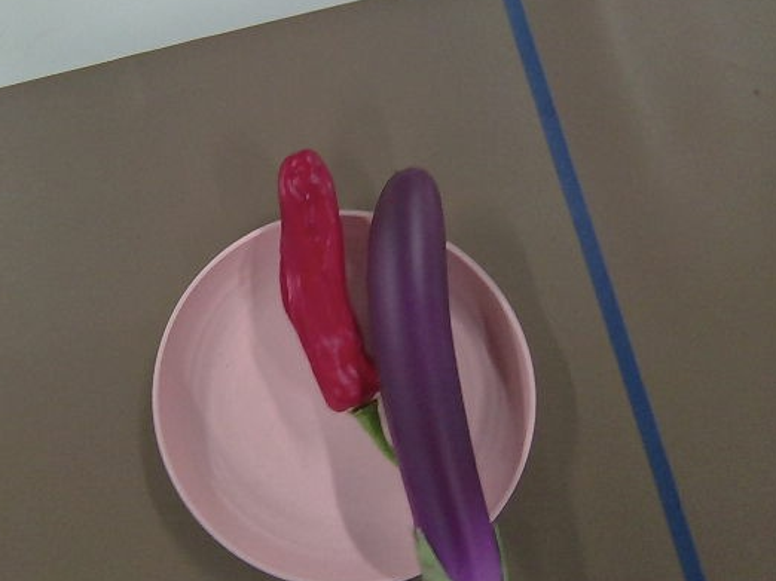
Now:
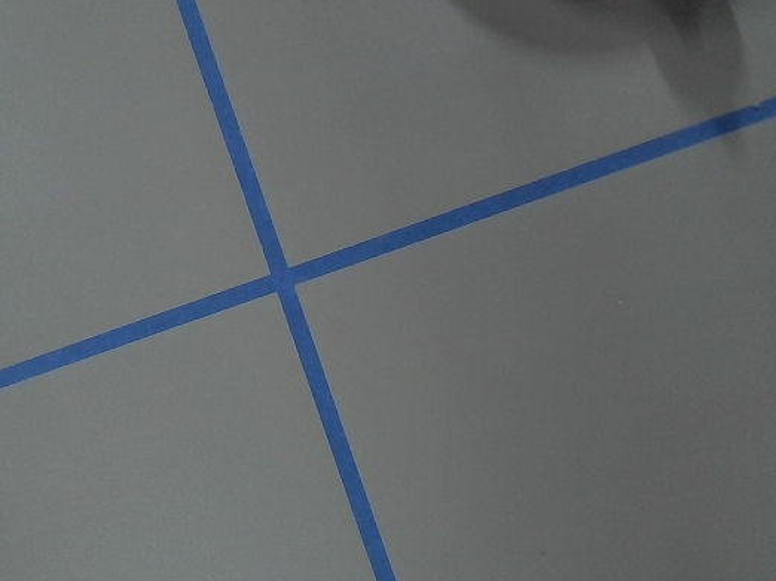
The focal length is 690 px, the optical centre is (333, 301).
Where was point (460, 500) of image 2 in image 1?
out of view
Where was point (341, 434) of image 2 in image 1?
out of view
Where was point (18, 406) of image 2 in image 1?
out of view
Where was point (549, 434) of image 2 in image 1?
out of view
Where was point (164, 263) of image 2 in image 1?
out of view
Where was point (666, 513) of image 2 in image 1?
out of view
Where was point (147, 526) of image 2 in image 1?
out of view
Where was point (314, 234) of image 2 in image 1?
out of view
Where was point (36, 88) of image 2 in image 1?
out of view
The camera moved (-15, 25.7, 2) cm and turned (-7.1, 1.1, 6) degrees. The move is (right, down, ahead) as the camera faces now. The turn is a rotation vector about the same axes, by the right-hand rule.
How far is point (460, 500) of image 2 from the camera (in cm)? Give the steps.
Match in image 1: out of view, so can't triangulate
Depth ≈ 37.3 cm
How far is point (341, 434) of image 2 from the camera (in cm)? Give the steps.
Match in image 1: out of view, so can't triangulate
Depth ≈ 37.6 cm
